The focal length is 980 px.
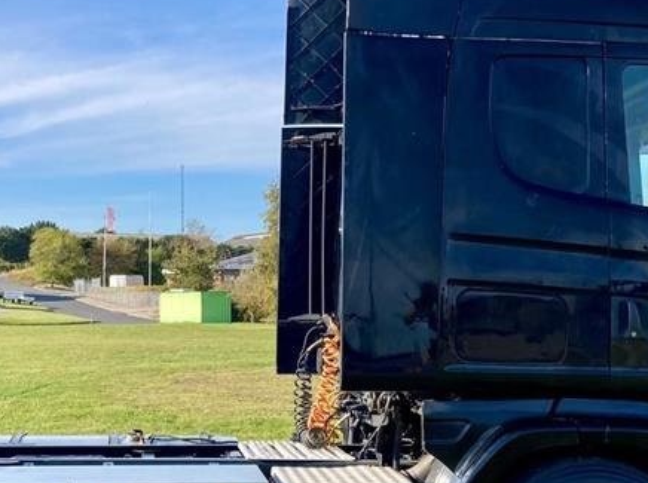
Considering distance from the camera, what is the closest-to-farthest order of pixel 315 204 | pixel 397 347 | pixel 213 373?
pixel 397 347 → pixel 315 204 → pixel 213 373

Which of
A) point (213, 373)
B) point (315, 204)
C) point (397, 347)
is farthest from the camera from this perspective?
point (213, 373)

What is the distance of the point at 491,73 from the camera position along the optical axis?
15.2 feet

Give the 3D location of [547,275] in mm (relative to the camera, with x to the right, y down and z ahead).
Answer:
(997, 158, 4534)

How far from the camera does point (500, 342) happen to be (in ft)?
14.8

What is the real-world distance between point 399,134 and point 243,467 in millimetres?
1718

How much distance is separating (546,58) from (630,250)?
958 mm

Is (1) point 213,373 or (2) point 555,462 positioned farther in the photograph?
(1) point 213,373

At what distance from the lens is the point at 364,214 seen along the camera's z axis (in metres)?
4.46

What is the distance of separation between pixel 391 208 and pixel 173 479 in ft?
5.10

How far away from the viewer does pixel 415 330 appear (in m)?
4.47

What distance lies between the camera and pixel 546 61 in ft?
15.4

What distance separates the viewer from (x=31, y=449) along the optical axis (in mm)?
5067

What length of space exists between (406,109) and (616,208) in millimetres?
1054

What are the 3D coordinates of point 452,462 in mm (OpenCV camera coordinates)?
(585, 1020, 4551)

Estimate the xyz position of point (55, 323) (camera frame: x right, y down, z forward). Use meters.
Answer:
(-14.51, 4.42, 51.94)

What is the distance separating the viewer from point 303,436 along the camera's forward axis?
6.13 metres

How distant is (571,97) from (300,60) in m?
2.02

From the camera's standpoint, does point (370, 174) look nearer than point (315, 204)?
Yes

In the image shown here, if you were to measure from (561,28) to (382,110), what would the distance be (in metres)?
0.93

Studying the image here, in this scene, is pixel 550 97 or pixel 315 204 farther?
pixel 315 204

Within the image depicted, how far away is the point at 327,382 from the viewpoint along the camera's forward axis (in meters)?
5.90

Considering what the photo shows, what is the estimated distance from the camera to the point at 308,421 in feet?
20.1
